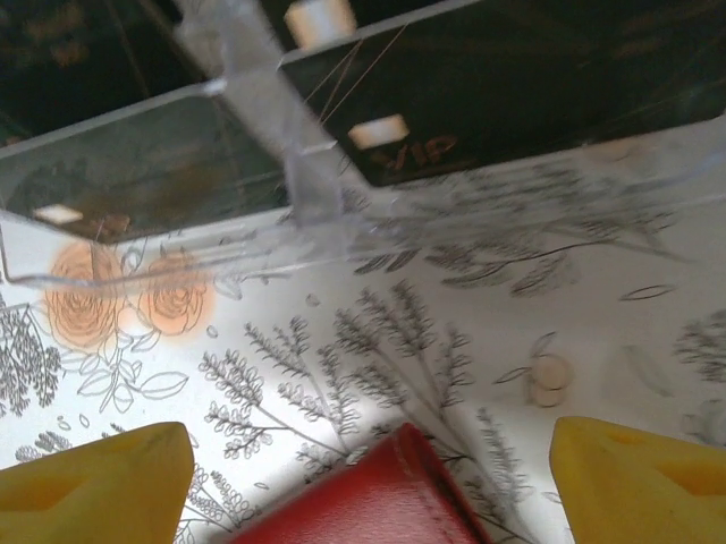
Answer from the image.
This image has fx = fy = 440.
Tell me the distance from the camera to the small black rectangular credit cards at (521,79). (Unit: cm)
8.6
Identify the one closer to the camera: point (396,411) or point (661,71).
point (661,71)
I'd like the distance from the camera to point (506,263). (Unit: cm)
11.7
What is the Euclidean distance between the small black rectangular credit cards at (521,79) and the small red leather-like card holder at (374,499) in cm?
10.0
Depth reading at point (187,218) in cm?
13.9
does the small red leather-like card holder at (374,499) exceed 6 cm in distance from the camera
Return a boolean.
True
